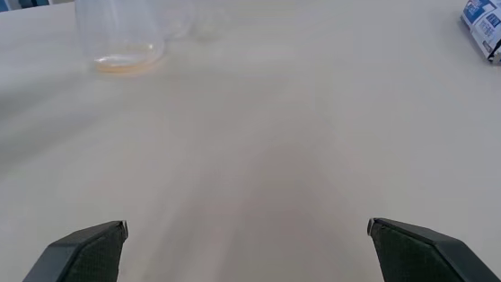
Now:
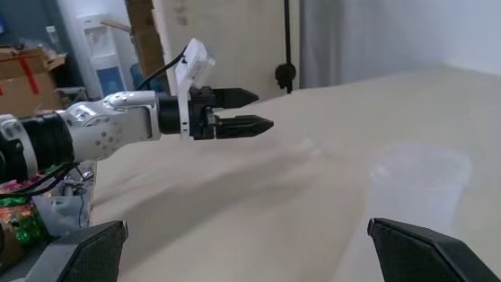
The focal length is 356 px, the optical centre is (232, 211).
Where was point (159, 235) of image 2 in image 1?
out of view
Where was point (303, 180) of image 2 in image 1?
[165, 68]
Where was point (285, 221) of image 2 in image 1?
[134, 105]
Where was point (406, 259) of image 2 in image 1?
on the gripper
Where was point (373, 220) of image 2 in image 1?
on the gripper
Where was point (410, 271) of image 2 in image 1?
on the gripper
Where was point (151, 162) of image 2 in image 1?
out of view
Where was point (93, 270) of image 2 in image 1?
on the gripper
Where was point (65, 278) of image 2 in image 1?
on the gripper
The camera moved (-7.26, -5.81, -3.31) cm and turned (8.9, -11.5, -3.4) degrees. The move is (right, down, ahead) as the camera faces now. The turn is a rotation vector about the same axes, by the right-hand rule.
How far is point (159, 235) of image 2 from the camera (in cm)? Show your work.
Same point in image 1: out of view, so can't triangulate
Depth by eye ≈ 38.6 cm
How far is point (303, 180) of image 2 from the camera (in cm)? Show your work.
Same point in image 1: (165, 68)
Lens distortion: small
Corrected for the turn = (165, 68) rotated by (-8.9, 11.5, 3.4) degrees = (245, 129)
Disparity in x = 245 − 303 = -58 px
Pixels from centre = 245 − 232 = 13 px
Depth = (focal length × move right − pixels from centre × move ahead) ÷ disparity = (356 × (-7.26) − 13 × (-3.31)) ÷ (-58) = (-2584.56 − (-43.03)) ÷ (-58) = -2541.53 ÷ (-58) = 43.8 cm
